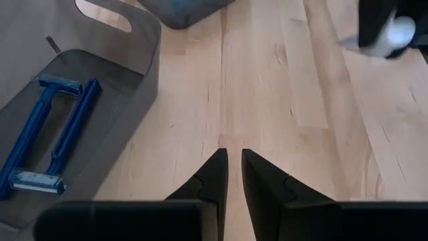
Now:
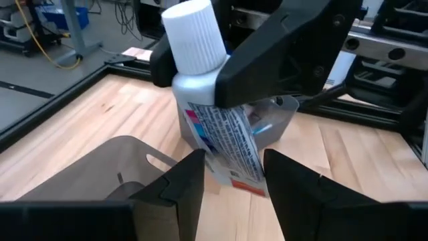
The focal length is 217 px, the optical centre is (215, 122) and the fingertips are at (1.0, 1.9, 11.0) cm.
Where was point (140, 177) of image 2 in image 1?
[83, 43]
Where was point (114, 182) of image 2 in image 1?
[45, 53]
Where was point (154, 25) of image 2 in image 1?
out of view
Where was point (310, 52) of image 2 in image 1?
out of view
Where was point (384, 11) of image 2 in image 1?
out of view
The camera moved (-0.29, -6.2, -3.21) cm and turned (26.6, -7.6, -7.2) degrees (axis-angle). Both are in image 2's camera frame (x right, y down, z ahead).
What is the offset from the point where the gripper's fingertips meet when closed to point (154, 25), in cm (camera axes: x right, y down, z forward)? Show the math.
In image 1: out of view, so can't triangulate
Estimated depth ≈ 16.6 cm
Right of the camera = (x - centre x) × depth / focal length = (154 - 215) × 16.6 / 217 = -4.7 cm
Down from the camera = (y - centre y) × depth / focal length = (25 - 122) × 16.6 / 217 = -7.4 cm
Offset = (right, down, depth) - fingertips = (-4.7, -7.4, 16.6) - (1.0, 1.9, 11.0) = (-5.7, -9.3, 5.6) cm
Between the fingers? no
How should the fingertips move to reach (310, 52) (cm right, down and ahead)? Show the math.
In image 1: out of view, so can't triangulate
Estimated depth ≈ 10.7 cm
Right of the camera = (x - centre x) × depth / focal length = (310 - 215) × 10.7 / 217 = 4.7 cm
Down from the camera = (y - centre y) × depth / focal length = (52 - 122) × 10.7 / 217 = -3.5 cm
Offset = (right, down, depth) - fingertips = (4.7, -3.5, 10.7) - (1.0, 1.9, 11.0) = (3.7, -5.4, -0.3) cm
Between the fingers? no
